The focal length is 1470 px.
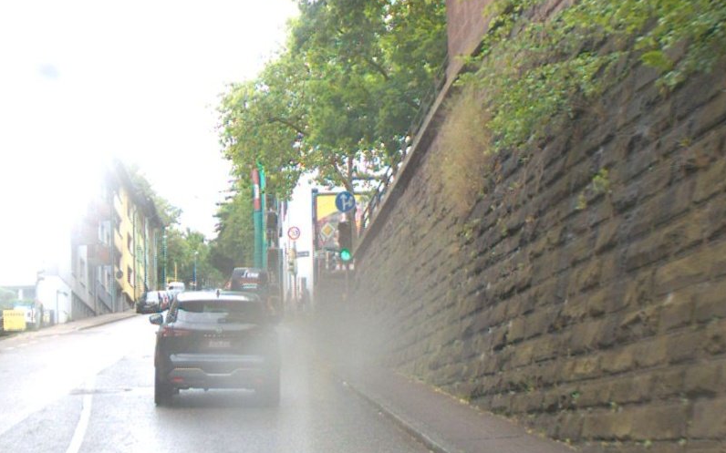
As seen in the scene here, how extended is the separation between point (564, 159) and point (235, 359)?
5921mm

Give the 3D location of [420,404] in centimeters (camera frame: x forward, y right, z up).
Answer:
(2012, 79, -231)

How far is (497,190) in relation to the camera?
2101 centimetres

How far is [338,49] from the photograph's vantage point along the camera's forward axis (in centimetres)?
4000

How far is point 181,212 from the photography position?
20.3 meters

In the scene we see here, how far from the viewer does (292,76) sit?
4601cm

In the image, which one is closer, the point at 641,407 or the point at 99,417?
the point at 641,407

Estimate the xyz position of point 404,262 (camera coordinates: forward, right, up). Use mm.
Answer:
(30325, 844, -695)

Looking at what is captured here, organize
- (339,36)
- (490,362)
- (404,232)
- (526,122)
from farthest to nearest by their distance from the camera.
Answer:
(339,36) → (404,232) → (490,362) → (526,122)

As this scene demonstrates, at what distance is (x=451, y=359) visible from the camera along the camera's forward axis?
22072 mm

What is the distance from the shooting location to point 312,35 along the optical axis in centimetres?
3826

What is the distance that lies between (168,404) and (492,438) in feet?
19.8

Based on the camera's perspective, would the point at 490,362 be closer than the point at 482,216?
Yes

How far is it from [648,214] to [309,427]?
622 centimetres

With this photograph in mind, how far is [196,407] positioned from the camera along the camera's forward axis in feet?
66.8

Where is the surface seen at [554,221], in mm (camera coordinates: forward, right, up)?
(16697, 2128, 50)

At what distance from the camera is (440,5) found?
31.4 m

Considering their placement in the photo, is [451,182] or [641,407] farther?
[451,182]

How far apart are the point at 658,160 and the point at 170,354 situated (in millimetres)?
9069

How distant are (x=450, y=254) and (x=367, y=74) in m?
16.2

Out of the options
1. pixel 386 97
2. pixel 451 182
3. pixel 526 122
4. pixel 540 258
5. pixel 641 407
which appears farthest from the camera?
pixel 386 97

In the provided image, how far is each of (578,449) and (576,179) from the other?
3331mm

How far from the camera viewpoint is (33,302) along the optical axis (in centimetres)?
6795
